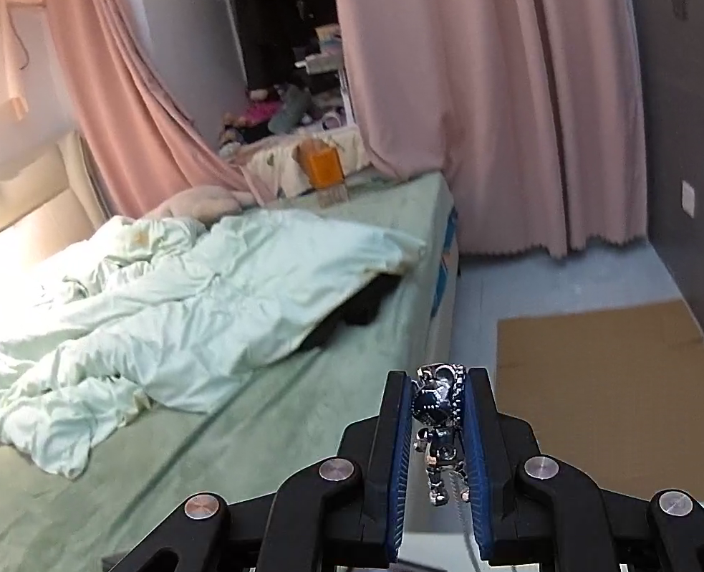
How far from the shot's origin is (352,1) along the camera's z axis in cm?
126.0

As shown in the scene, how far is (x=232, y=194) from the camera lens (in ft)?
6.138

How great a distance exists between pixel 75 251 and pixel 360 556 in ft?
6.866

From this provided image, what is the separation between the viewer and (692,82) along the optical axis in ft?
2.761

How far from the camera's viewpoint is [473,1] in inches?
47.00

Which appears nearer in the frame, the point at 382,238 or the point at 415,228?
the point at 382,238

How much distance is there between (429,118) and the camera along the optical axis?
58.00 inches

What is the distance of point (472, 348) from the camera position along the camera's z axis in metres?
1.380

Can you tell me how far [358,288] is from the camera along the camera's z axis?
0.891 metres

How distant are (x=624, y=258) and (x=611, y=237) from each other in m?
0.100

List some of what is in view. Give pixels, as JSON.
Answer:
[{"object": "silver necklace pendant", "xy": [441, 424]}]

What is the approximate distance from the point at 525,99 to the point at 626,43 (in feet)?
1.436

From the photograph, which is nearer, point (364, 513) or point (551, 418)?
point (364, 513)

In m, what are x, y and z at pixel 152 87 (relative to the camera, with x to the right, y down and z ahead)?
(-0.947, -0.872, 1.720)

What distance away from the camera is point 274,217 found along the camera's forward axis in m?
1.422

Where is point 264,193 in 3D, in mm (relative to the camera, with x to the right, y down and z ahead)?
(-392, -400, 1892)

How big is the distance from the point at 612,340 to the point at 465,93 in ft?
3.187

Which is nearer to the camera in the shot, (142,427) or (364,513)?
(364,513)
